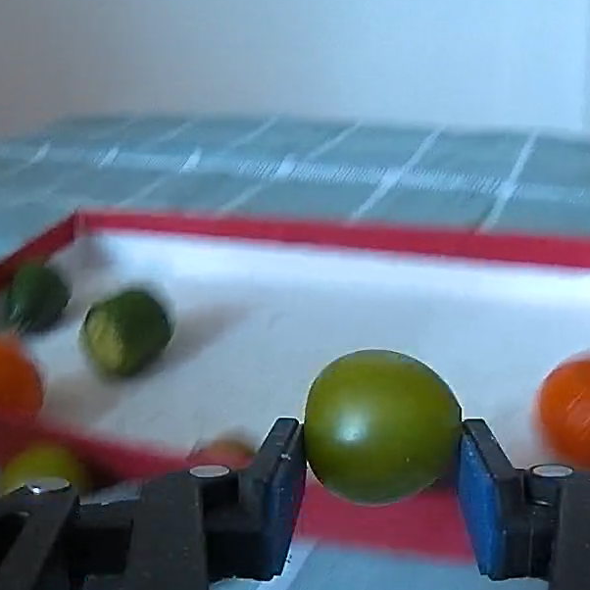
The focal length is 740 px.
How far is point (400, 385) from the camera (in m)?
0.14
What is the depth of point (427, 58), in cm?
93.3
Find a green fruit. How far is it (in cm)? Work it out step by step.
Location: (379, 424)
Opposite edges: (304, 427), (461, 427)
Apparent span = 461 − 304 = 157 px
Actual span ≈ 2.9 cm
Depth = focal length × actual span / apparent span = 740 × 2.9 / 157 = 13.7 cm
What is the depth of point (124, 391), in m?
0.30
